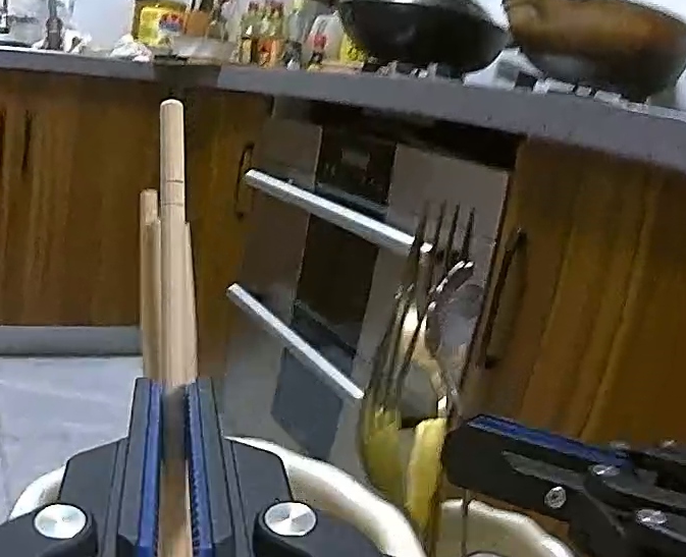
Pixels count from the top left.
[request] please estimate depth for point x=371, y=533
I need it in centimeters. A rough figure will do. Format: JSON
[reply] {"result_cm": 13}
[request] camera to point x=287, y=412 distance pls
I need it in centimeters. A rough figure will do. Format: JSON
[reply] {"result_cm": 104}
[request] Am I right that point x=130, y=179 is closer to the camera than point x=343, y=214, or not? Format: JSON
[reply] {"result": false}
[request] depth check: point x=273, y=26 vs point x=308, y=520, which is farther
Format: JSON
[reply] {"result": "point x=273, y=26"}
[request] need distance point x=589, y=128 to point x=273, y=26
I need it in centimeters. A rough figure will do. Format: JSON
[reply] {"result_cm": 145}
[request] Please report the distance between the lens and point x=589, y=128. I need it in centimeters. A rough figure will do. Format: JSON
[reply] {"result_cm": 53}
